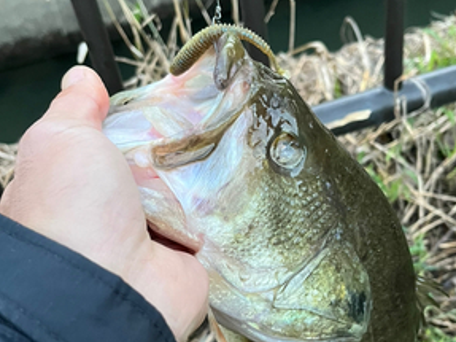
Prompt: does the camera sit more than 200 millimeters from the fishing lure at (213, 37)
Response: yep

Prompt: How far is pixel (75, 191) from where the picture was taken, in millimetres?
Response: 321 millimeters

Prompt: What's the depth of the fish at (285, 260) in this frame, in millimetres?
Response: 379 millimeters

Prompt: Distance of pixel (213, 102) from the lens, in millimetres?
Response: 357 millimeters

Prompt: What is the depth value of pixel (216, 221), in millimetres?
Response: 362 millimeters

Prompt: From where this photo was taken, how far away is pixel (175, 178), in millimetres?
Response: 352 millimeters

